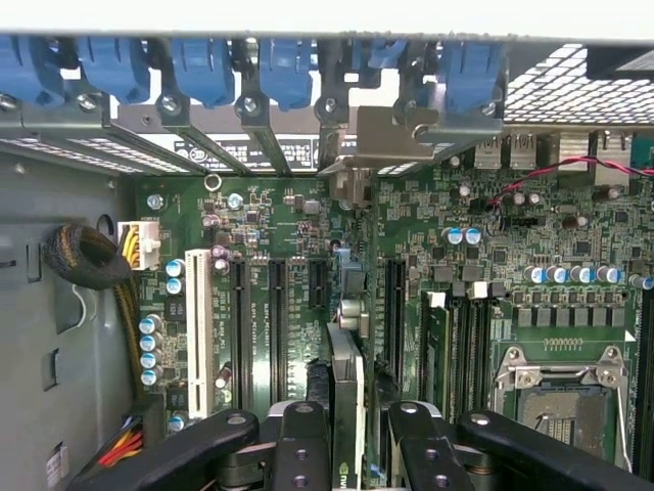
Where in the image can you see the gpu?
(347, 399)

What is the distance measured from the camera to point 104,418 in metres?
0.19

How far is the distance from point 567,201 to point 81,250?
9.20 inches

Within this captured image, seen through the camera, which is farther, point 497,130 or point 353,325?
point 353,325

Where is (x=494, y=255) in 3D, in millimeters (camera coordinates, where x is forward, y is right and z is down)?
(215, 90, 3)

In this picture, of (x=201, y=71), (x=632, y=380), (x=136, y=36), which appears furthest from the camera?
(x=632, y=380)

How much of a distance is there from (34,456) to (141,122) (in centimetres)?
12.9

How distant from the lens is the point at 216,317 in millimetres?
213

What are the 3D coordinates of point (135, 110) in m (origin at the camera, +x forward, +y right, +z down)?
(0.106, -0.051, -0.037)

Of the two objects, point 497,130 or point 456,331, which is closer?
point 497,130

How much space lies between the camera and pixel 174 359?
21.4 centimetres

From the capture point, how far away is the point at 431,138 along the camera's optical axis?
0.364 feet

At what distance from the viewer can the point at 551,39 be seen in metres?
0.06

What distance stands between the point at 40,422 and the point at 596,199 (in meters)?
0.28

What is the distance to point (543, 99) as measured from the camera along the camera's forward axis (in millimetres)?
142

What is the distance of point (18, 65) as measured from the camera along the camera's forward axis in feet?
0.28

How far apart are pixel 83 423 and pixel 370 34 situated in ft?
0.64

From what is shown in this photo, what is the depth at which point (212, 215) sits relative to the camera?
20.7 centimetres
